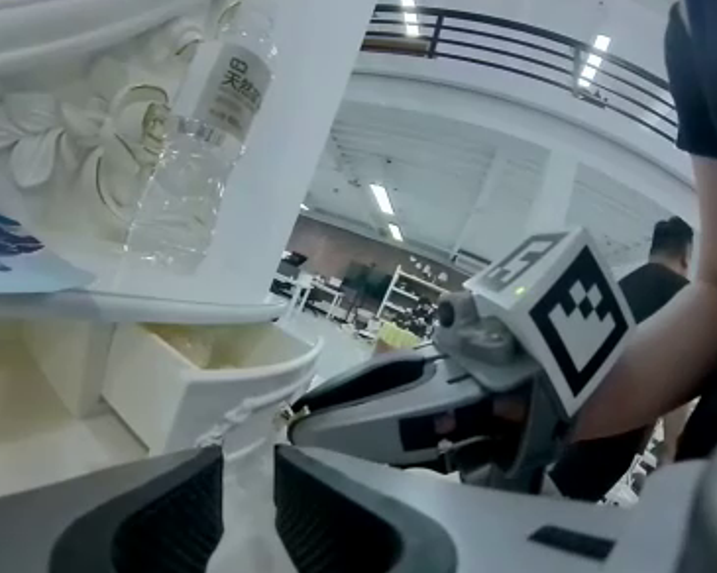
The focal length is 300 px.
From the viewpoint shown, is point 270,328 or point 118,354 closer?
point 118,354

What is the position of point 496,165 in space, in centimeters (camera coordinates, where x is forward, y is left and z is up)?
(284.3, -134.9, 112.5)

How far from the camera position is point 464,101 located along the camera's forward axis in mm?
2303

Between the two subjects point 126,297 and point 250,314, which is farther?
point 250,314

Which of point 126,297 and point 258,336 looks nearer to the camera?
point 126,297

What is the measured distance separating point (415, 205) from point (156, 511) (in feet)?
15.041

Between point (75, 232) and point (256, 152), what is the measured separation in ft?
0.956

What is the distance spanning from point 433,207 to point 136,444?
4538 millimetres

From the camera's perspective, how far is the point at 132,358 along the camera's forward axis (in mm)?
116

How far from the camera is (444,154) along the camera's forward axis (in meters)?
3.173

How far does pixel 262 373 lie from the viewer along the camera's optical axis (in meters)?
0.140

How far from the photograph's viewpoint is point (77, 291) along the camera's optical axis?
0.075 m

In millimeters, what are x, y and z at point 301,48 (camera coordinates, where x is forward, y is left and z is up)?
(397, 60, 373)

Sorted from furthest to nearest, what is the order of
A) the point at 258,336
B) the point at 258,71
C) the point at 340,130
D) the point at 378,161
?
the point at 378,161, the point at 340,130, the point at 258,336, the point at 258,71

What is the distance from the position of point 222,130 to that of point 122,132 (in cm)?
7.8

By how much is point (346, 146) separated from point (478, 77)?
6.169ft

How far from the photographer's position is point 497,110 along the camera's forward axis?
2.250m

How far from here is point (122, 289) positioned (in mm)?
101

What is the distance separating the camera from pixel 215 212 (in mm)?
202

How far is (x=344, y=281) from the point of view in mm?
5169

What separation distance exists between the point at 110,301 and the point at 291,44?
1.517ft

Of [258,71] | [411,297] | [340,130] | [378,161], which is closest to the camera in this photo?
[258,71]

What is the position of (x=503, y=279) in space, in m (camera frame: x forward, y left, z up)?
(0.170, -0.081, 0.004)
